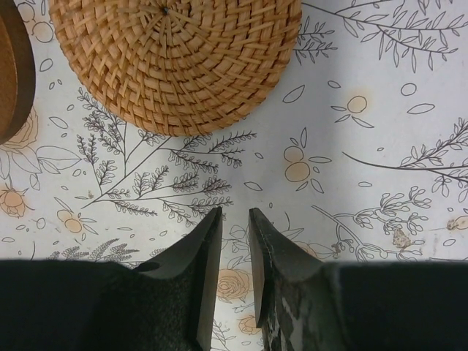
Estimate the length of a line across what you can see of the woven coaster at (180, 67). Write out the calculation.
Actual span ~ 9.7 cm
Edge pixels: (71, 67), (284, 67)
Span in the image = 284 - 71 = 213 px
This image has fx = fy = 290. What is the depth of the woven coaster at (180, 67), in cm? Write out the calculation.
Depth = focal length * actual span / span in the image = 290 * 9.7 / 213 = 13.2 cm
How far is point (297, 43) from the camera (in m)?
0.123
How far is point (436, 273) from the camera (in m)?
0.033
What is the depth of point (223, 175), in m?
0.152
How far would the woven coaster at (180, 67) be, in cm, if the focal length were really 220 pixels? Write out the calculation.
Depth = focal length * actual span / span in the image = 220 * 9.7 / 213 = 10.0 cm
